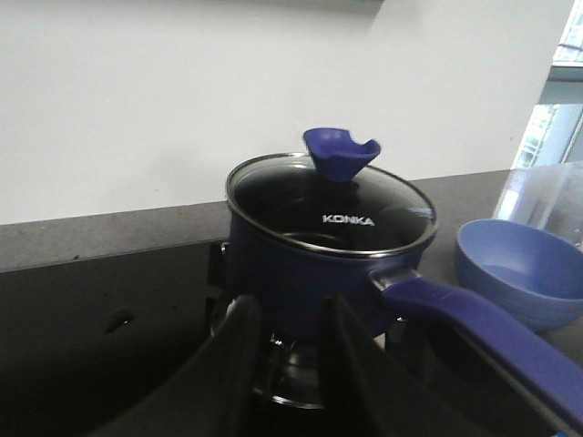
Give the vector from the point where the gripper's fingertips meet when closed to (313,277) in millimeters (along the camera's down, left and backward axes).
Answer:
(19, -15, -187)

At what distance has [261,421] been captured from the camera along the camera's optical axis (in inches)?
13.62

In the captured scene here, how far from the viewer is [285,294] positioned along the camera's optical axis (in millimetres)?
322

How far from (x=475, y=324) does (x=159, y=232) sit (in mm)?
410

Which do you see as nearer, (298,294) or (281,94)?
(298,294)

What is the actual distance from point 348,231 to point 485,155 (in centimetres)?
64.1

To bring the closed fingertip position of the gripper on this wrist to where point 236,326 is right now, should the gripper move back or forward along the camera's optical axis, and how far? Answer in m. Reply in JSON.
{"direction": "back", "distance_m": 0.019}

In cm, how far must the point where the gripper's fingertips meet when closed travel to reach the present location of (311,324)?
22.0

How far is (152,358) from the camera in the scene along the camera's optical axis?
0.081m

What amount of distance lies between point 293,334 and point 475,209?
1.586ft

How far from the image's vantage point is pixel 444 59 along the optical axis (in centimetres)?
69.0

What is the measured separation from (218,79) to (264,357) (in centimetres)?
34.1

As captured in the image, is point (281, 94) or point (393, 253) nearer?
point (393, 253)

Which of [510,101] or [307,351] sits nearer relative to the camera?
[307,351]

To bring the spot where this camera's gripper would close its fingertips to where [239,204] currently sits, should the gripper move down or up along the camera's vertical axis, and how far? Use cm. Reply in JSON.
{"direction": "up", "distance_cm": 3.0}

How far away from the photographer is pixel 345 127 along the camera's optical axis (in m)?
0.669

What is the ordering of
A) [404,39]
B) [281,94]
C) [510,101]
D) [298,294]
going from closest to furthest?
[298,294] → [281,94] → [404,39] → [510,101]

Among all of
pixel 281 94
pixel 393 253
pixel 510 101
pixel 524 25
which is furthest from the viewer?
pixel 510 101

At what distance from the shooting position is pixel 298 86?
1.974 ft

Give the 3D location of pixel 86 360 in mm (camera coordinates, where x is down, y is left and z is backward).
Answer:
(132, 171, -376)

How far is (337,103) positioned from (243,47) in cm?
16.4

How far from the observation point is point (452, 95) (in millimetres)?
733

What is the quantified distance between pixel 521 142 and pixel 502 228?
41.0 cm

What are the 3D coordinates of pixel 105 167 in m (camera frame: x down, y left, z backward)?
(-0.040, 0.224, -0.542)

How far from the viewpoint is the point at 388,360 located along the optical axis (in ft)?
0.296

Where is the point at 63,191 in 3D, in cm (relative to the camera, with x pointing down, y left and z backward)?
(-1.1, 27.1, -53.6)

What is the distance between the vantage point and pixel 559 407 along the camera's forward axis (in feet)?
0.599
